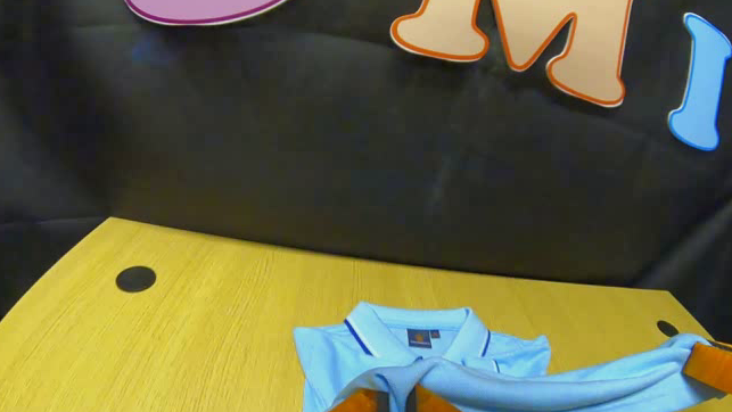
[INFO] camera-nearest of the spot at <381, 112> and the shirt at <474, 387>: the shirt at <474, 387>
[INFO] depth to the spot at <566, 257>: 50.8 cm
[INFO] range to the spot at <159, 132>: 39.1 cm
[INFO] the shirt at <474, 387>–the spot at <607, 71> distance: 45.1 cm
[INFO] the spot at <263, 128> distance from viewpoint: 39.8 cm
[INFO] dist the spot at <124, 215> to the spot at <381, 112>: 40.5 cm
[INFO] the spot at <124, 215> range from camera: 45.9 cm
